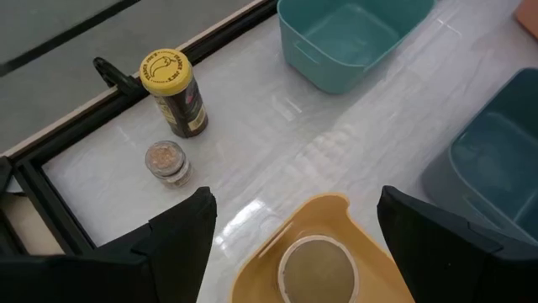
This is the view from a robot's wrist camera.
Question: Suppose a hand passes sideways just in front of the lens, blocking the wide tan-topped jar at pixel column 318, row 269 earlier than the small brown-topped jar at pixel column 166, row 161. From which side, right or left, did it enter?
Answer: Right.

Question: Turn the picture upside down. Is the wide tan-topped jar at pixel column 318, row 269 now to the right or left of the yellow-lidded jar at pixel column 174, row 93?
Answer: Left.

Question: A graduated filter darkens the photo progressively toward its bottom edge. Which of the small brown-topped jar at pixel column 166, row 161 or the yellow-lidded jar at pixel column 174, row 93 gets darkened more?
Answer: The small brown-topped jar.

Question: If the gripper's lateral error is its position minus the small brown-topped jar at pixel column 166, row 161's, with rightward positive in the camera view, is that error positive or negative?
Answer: Positive.

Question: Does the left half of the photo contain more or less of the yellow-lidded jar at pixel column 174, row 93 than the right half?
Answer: More.

